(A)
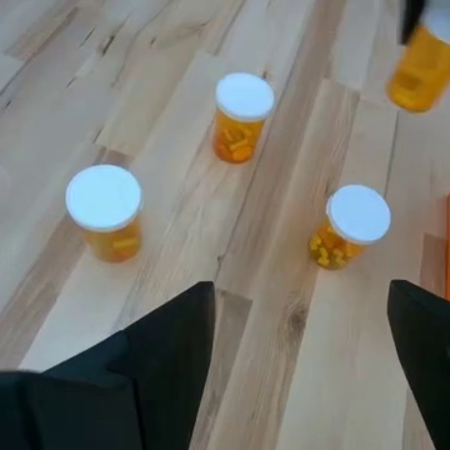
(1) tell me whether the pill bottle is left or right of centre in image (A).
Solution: Right
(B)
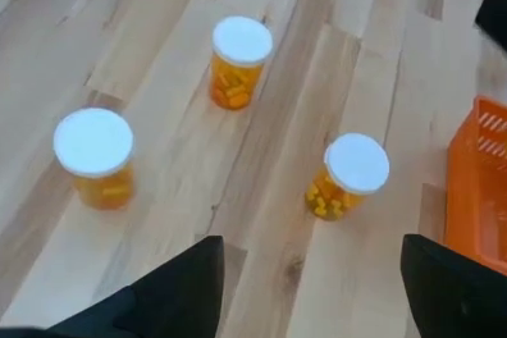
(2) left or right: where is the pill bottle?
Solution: Right
